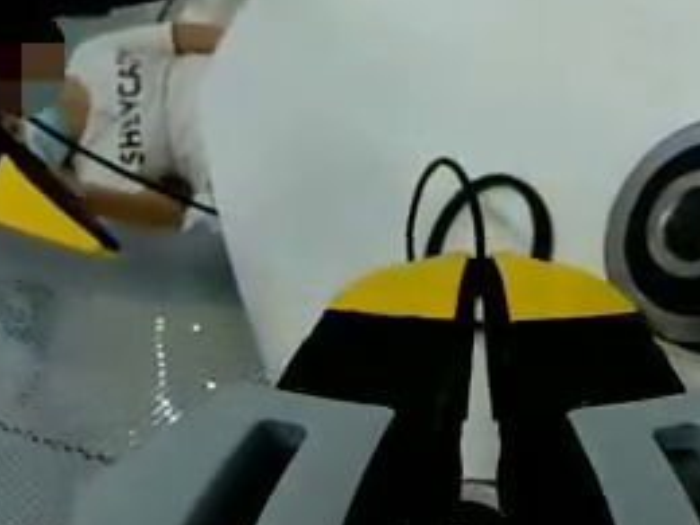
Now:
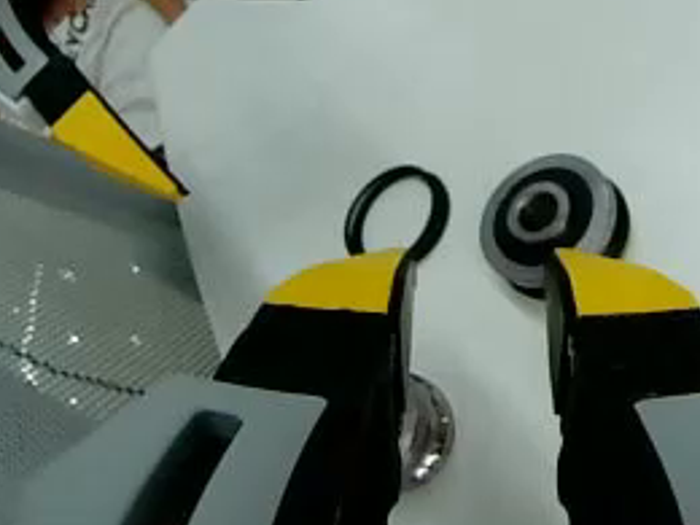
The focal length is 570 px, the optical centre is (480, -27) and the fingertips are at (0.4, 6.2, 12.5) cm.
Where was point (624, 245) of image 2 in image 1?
out of view
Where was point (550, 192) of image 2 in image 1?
out of view
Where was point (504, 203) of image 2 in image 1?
[637, 214]
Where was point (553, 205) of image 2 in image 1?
out of view
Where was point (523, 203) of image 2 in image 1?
[669, 211]
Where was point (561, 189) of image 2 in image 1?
out of view
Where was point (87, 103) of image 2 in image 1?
[4, 171]
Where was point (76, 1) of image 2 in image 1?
[40, 65]
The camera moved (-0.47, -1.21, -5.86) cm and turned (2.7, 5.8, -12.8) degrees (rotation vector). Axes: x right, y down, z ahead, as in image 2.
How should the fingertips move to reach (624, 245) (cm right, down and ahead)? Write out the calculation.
Match in image 1: out of view, so can't triangulate
Estimated depth ≈ 15.0 cm
Right of the camera ≈ 4.2 cm
Down from the camera ≈ 8.0 cm
Offset = (right, down, depth) − fingertips = (4.2, 8.0, 15.0) − (0.4, 6.2, 12.5) = (3.8, 1.8, 2.5) cm
Between the fingers? no
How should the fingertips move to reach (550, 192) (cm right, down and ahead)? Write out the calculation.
Match in image 1: out of view, so can't triangulate
Estimated depth ≈ 15.6 cm
Right of the camera ≈ 2.0 cm
Down from the camera ≈ 6.3 cm
Offset = (right, down, depth) − fingertips = (2.0, 6.3, 15.6) − (0.4, 6.2, 12.5) = (1.6, 0.1, 3.1) cm
Between the fingers? no
